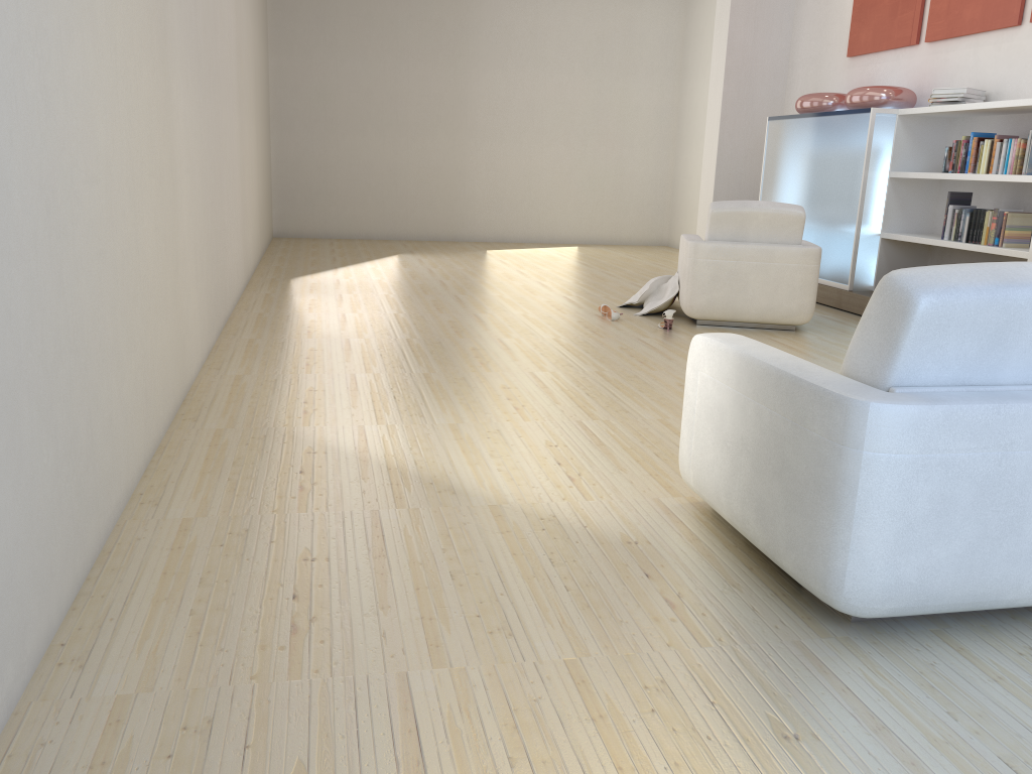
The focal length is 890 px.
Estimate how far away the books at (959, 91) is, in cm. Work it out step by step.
Edges: (933, 89), (986, 93)
Physical span ≈ 38.7 cm
Apparent span = √((986 - 933)² + (93 - 89)²) = 53 px
Depth = focal length × physical span / apparent span = 890 × 38.7 / 53 = 649.9 cm
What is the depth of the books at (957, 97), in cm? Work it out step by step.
Edges: (928, 98), (986, 97)
Physical span ≈ 41.8 cm
Apparent span = √((986 - 928)² + (98 - 97)²) = 58 px
Depth = focal length × physical span / apparent span = 890 × 41.8 / 58 = 641.4 cm
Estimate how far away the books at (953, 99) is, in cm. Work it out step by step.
Edges: (928, 100), (985, 98)
Physical span ≈ 41.8 cm
Apparent span = √((985 - 928)² + (100 - 98)²) = 57 px
Depth = focal length × physical span / apparent span = 890 × 41.8 / 57 = 652.7 cm
